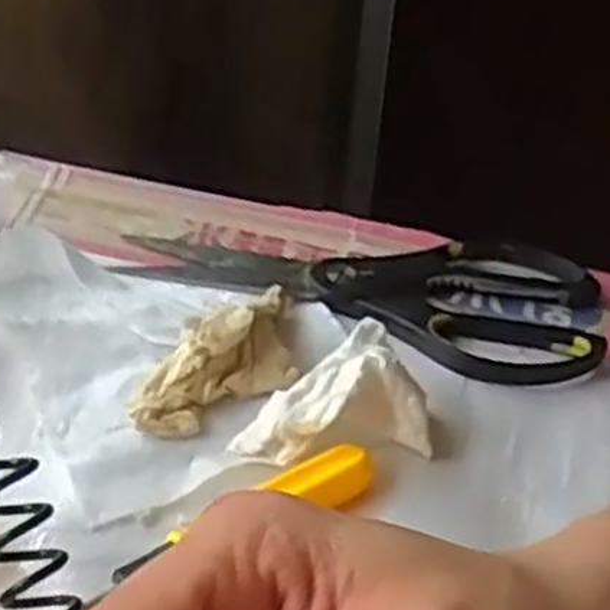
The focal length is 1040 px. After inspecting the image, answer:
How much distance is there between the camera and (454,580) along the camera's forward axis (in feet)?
0.663

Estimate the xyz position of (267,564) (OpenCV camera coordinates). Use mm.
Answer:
(-7, 51, 201)

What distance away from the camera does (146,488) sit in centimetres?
37.1

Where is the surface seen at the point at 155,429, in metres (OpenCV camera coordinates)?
(-0.056, 0.047, 0.392)

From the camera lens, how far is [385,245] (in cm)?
52.9

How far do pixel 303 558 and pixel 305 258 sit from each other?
31.6 centimetres

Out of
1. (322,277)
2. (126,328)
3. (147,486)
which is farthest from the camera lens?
(322,277)

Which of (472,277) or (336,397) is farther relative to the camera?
(472,277)

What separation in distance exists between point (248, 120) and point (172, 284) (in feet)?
5.051

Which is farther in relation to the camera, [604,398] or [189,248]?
[189,248]

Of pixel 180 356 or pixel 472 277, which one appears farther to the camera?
pixel 472 277

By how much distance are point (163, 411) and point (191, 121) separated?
156.8cm

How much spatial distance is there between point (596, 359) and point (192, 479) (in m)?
0.188

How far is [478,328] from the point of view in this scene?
46.3 centimetres

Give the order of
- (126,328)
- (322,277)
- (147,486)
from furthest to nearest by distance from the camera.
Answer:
(322,277) → (126,328) → (147,486)

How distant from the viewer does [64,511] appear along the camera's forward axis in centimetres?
36.1

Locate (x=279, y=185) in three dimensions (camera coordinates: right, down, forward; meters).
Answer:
(-0.048, -0.223, 2.001)

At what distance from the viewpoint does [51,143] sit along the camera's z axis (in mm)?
1600

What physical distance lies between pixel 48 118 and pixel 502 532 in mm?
1314

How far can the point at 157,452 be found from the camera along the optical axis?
1.271 feet

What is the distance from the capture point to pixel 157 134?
181.5cm

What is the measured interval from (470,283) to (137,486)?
0.199 meters

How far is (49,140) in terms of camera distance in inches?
62.94
